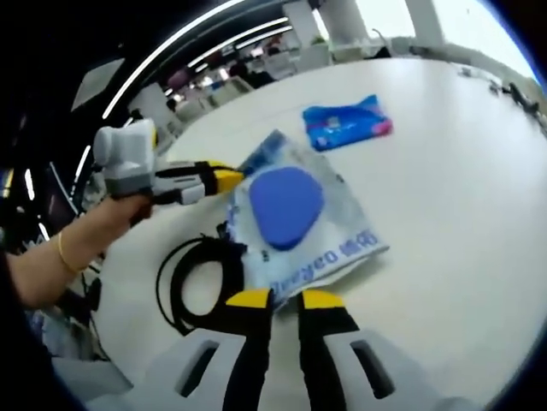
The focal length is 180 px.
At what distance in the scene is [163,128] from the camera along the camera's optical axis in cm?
219.8

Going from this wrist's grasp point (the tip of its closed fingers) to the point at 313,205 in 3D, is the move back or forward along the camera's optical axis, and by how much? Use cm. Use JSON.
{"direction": "forward", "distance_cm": 3.8}

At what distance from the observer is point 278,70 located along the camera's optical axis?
2.133 metres

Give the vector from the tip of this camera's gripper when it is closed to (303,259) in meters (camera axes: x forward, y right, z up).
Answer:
(0.007, 0.006, 0.017)

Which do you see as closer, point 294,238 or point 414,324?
point 414,324

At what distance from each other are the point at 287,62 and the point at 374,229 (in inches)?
117.26

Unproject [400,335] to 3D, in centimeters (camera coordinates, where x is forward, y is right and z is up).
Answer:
(7.9, 8.0, -8.5)

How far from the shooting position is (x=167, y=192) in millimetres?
171

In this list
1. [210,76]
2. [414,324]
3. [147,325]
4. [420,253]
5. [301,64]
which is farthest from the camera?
[210,76]

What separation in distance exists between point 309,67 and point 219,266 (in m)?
2.499

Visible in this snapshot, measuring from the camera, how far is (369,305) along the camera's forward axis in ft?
0.340

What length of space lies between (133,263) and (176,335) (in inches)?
8.43

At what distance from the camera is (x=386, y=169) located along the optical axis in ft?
0.565

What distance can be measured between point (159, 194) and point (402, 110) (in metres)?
0.390

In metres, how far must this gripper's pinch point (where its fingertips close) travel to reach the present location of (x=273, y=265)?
0.026

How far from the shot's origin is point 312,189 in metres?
0.177

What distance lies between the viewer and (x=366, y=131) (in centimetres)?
21.6

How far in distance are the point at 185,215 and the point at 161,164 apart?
9.9 cm

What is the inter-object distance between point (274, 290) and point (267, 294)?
2.7 cm

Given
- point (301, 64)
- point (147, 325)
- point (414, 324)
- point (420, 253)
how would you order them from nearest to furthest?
point (414, 324) < point (420, 253) < point (147, 325) < point (301, 64)

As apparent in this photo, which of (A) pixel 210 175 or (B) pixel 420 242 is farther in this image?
(A) pixel 210 175

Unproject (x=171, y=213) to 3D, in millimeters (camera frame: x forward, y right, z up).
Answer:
(297, -207, -10)

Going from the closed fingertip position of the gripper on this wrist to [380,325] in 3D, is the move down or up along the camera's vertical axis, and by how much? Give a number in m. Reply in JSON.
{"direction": "down", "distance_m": 0.024}

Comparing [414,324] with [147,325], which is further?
[147,325]

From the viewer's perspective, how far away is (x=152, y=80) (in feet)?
10.567

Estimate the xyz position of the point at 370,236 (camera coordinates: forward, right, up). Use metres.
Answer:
(0.120, 0.065, -0.021)

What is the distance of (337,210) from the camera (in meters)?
0.153
